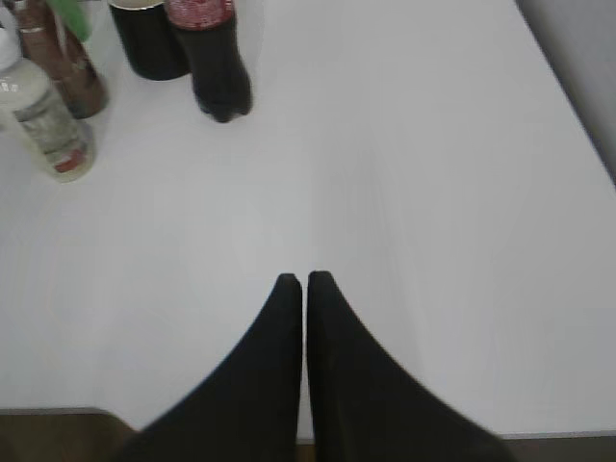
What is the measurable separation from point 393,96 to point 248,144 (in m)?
0.158

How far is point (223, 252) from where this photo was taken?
0.406 metres

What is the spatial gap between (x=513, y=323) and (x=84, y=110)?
18.10 inches

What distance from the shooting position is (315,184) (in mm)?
437

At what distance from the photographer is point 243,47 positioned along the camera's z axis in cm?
56.2

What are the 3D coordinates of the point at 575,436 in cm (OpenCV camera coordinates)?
(16.8, 14.1, 30.1)

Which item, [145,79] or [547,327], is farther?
[145,79]

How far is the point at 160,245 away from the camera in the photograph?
0.416 metres

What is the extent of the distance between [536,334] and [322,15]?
435mm

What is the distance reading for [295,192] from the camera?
17.10 inches

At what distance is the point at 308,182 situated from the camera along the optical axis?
1.442 ft

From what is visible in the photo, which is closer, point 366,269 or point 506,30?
point 366,269

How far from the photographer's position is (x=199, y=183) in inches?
17.79

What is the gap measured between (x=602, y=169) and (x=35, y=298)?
49.7 centimetres

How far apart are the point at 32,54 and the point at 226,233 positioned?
0.246 meters

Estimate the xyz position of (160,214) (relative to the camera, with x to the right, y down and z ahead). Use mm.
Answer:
(-138, 1, 436)

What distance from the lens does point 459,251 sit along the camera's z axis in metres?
0.384

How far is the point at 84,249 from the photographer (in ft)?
1.386

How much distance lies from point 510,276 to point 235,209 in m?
0.238

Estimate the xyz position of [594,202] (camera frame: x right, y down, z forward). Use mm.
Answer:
(236, -9, 396)
